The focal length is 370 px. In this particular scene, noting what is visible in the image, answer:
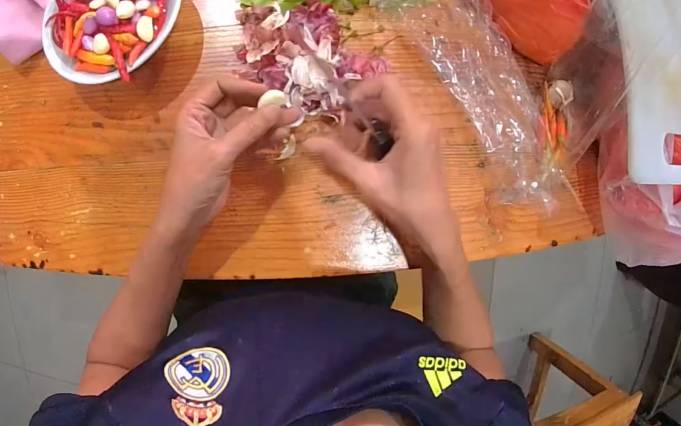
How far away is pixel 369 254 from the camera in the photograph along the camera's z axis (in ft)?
1.237

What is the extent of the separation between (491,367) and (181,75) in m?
0.438

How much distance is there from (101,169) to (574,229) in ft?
1.873

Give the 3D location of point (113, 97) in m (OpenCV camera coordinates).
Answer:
(-0.237, -0.120, 0.326)

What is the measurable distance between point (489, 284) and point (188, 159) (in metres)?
1.199

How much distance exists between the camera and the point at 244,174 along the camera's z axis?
1.146 ft

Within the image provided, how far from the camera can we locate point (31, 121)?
0.312 meters

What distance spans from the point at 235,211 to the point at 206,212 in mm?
82

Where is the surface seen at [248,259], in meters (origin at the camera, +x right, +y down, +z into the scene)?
(-0.089, 0.047, 0.360)

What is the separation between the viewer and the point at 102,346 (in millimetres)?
290

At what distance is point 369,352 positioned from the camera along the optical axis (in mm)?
243

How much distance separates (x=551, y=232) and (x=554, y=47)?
21.1 cm

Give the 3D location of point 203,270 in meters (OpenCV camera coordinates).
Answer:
(-0.135, 0.060, 0.355)

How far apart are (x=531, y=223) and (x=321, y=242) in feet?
0.815

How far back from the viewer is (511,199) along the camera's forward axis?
0.391m

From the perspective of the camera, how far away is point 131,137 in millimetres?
334

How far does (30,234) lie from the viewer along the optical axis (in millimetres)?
323

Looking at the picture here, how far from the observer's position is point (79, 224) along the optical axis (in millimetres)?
334
